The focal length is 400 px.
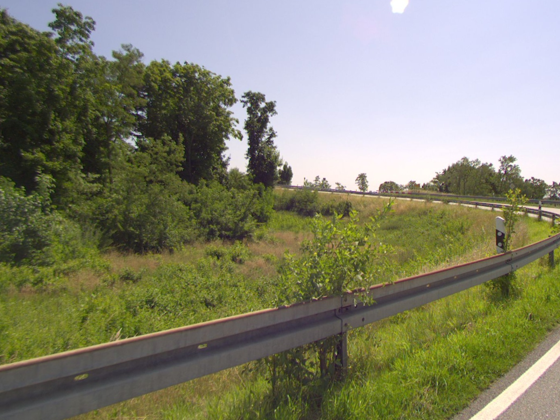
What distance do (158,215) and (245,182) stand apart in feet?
61.7

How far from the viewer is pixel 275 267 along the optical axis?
2134cm

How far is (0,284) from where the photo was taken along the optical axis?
1596cm

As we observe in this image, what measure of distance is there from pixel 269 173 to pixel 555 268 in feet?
150

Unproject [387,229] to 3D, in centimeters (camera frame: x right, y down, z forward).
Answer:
(1142, 200, 4223)

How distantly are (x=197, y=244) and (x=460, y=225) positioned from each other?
18970 mm

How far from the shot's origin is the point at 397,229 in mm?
38714

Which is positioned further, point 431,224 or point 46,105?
point 431,224

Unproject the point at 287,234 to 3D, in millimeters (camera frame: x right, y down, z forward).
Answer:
(716, 2236, 37696)

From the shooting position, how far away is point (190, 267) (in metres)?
19.9

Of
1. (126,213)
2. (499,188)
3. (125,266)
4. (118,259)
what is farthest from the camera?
(499,188)

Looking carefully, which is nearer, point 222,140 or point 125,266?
point 125,266

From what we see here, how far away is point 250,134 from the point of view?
53975 millimetres

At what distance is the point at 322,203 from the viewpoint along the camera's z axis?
65021 millimetres

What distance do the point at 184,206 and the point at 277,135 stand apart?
24.6 metres

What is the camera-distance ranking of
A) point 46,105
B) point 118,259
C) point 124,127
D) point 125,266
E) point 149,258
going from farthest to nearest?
point 124,127, point 46,105, point 118,259, point 149,258, point 125,266

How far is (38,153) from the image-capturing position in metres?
24.2

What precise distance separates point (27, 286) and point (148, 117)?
28.1 meters

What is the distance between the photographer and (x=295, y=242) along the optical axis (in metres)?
34.4

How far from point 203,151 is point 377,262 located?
24260mm

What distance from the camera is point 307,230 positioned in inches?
1815

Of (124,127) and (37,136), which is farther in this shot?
(124,127)

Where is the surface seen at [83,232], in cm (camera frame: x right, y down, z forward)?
(-1132, 123, 2428)
